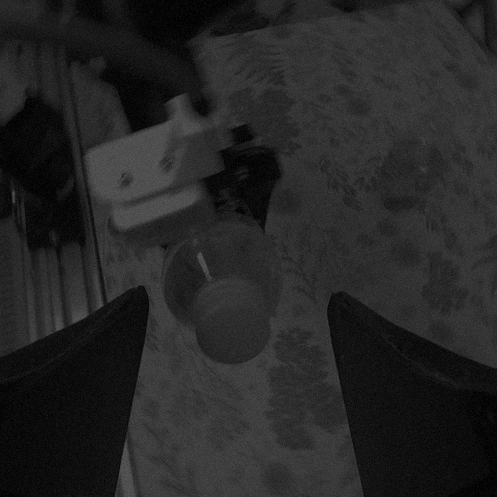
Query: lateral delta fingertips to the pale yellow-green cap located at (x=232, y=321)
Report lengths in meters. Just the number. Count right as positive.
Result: -0.002
